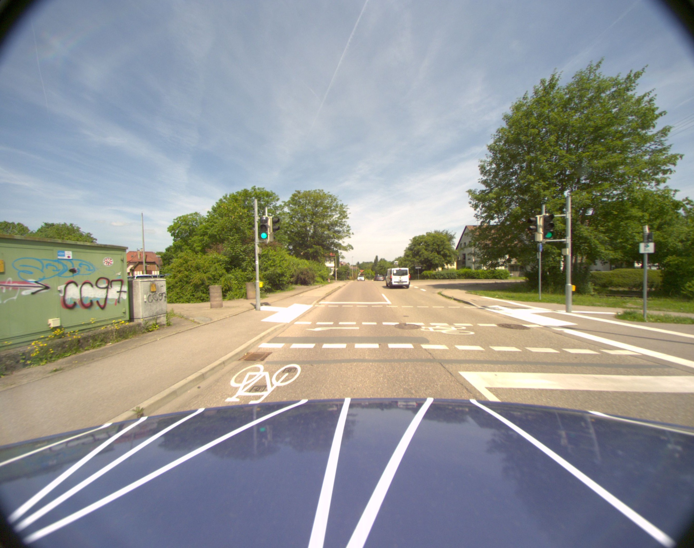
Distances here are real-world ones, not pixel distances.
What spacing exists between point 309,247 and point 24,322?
38.6 meters

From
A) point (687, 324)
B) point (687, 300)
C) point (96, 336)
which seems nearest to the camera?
point (96, 336)

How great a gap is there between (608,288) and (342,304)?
860 inches

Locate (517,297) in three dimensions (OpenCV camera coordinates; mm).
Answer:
(9408, 1167, 13564)

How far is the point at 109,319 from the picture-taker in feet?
17.8

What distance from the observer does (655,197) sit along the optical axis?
14858 mm

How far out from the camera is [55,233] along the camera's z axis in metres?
58.2

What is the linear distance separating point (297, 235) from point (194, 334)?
40384 mm

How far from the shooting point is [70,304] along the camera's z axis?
469 centimetres

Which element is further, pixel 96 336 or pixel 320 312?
pixel 320 312

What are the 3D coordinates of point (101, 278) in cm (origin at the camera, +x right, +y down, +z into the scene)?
(-530, 5, 523)

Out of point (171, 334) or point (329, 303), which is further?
point (329, 303)

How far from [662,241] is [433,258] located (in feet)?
103

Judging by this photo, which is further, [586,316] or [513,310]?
[513,310]

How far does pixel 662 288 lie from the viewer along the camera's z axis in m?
15.5

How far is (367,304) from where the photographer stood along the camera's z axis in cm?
1275

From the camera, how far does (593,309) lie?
1023 centimetres

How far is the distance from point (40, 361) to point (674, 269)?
87.4 feet

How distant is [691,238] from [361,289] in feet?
67.1

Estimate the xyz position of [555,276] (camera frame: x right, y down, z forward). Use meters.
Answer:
(14.51, -0.01, 17.05)

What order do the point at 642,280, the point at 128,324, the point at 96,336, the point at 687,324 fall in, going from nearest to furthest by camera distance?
the point at 96,336
the point at 128,324
the point at 687,324
the point at 642,280

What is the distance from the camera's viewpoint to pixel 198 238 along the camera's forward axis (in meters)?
51.3

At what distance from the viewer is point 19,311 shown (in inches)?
158
